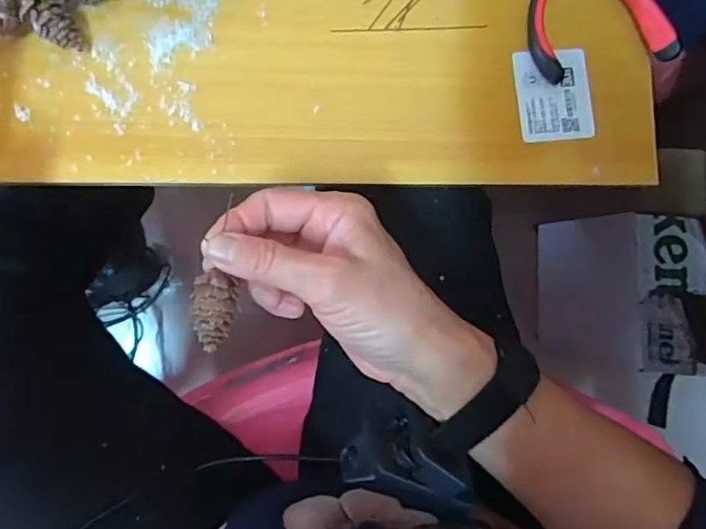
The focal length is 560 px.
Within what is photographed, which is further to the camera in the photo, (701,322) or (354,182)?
(701,322)

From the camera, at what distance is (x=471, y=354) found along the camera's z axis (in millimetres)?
265

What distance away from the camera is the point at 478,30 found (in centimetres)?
34.3

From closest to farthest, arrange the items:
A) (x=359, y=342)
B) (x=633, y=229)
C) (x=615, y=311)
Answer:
(x=359, y=342), (x=633, y=229), (x=615, y=311)

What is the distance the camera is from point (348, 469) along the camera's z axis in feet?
0.952

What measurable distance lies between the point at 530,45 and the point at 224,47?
192 millimetres

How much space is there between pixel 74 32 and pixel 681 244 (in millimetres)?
616

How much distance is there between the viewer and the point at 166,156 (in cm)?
31.9

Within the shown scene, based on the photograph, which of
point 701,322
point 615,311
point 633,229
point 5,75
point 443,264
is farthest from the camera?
point 701,322

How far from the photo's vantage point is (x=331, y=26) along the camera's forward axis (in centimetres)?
33.2

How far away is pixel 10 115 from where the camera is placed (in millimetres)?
305

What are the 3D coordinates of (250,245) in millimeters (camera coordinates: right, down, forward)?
(-47, -10, 252)

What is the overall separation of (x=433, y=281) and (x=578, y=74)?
0.544ft

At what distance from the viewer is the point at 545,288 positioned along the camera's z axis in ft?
2.886

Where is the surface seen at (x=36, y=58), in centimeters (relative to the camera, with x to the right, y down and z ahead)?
(-18.6, -12.1, 30.6)

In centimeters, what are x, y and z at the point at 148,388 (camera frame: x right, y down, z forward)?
(-16.6, 9.7, 45.5)

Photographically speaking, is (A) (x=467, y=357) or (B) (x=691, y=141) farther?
(B) (x=691, y=141)

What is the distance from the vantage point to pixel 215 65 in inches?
12.70

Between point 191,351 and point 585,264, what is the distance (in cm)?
56.6

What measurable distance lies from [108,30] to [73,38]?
2.3cm

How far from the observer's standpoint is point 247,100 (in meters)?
0.326

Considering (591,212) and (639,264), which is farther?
(591,212)

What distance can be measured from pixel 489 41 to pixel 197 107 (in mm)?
188
